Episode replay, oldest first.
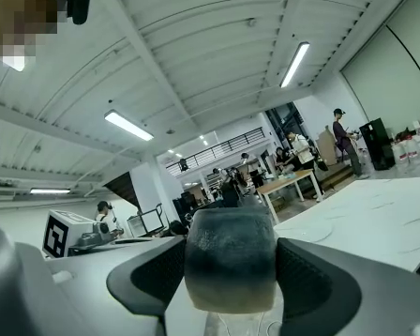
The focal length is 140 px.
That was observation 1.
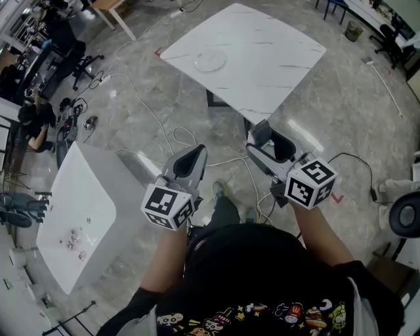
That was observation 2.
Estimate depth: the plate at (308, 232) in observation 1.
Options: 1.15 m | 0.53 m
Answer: 0.53 m
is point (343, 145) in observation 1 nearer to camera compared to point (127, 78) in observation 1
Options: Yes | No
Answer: No
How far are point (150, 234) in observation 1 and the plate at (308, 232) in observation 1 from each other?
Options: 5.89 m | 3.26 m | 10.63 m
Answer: 3.26 m
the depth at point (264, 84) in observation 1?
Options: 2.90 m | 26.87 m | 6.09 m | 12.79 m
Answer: 2.90 m
